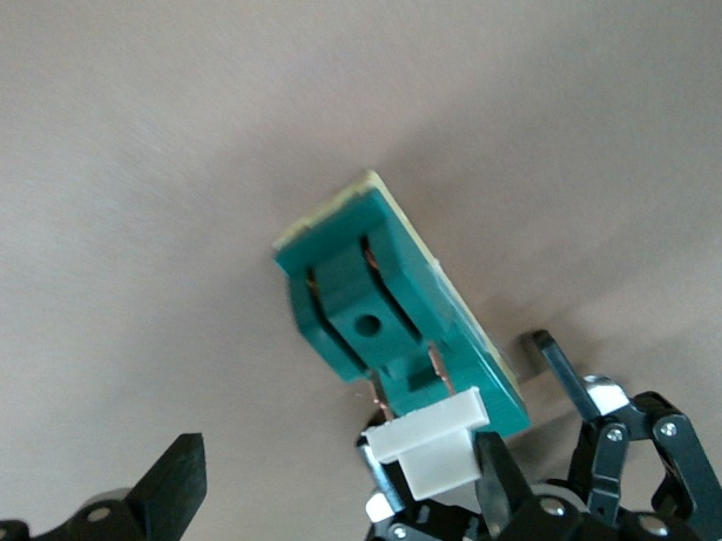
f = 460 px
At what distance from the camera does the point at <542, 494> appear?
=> approx. 4.3 inches
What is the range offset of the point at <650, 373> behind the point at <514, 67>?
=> approx. 2.3 inches
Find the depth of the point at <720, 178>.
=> approx. 6.6 inches
